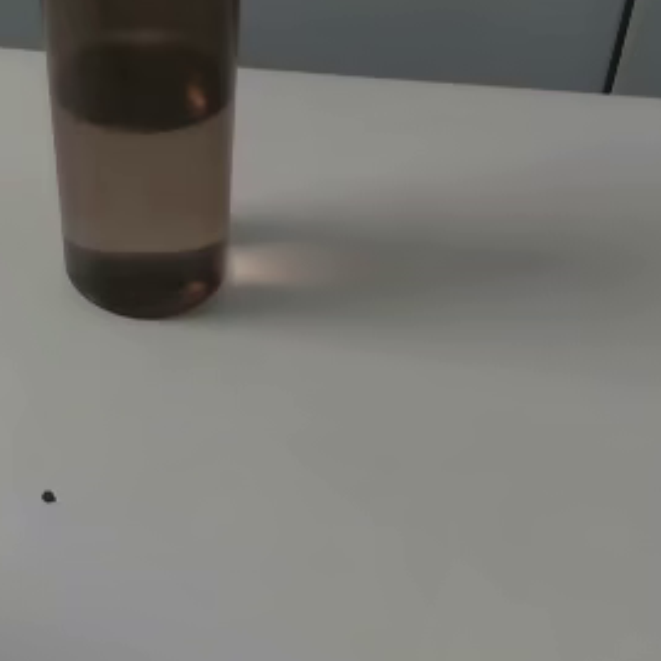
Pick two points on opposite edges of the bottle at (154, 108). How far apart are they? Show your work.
Real size ~ 6.1 cm
Edge pixels: (52, 108), (231, 108)
Size in the image = 231 - 52 = 179 px
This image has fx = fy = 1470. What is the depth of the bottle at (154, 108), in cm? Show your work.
Depth = focal length * real size / size in the image = 1470 * 6.1 / 179 = 50.1 cm
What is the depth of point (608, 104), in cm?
66.0
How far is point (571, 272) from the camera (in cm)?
57.5
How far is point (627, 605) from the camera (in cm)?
45.4
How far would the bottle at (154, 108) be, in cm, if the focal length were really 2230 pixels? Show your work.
Depth = focal length * real size / size in the image = 2230 * 6.1 / 179 = 76.0 cm
